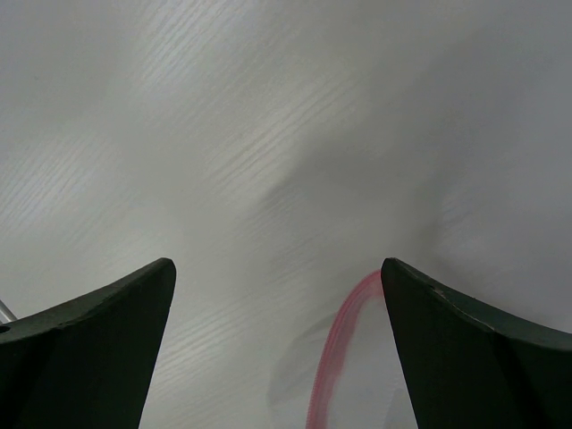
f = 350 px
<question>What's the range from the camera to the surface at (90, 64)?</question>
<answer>I'd estimate 19.6 cm.</answer>
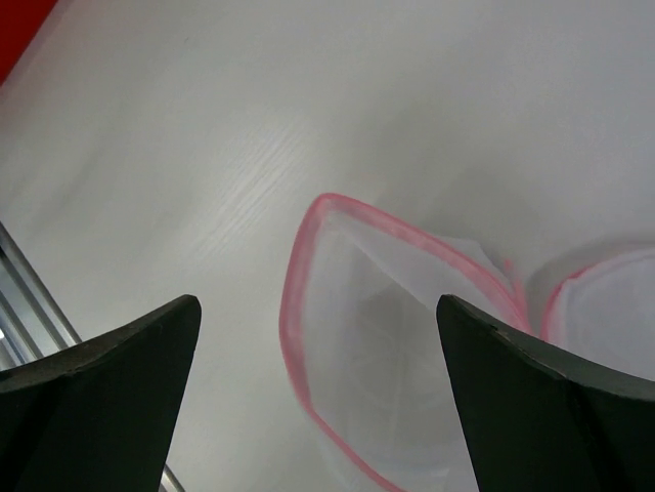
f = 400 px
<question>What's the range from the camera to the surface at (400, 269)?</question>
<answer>I'd estimate 29.3 cm.</answer>
